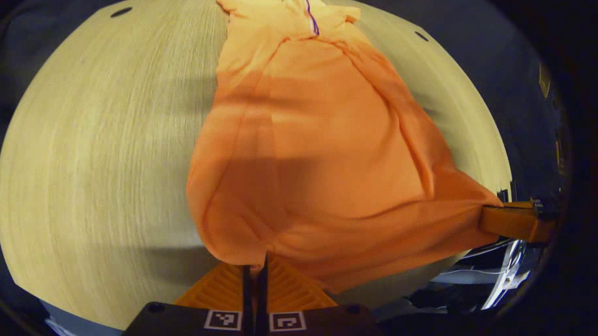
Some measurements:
Input: Point to an orange shirt. Not visible? Then just say "can't see it".
Output: 314,145
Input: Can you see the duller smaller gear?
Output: No.
Input: Roughly how far is the point at 294,142 from the pale wood table at pixel 99,145 in the actual scene, in m? Just the number. Not visible? Then just say "can't see it".
Output: 0.202
